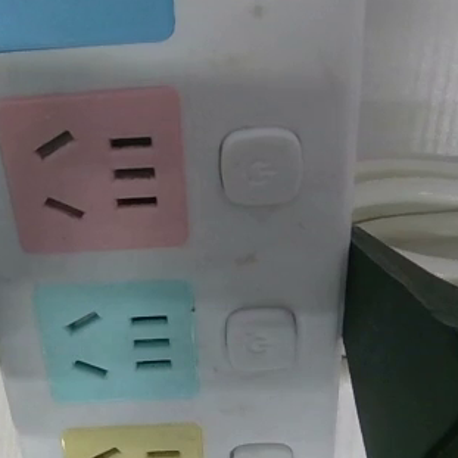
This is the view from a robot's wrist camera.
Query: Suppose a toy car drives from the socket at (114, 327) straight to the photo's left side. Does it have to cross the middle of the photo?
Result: no
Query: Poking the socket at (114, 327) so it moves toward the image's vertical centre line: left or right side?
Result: left
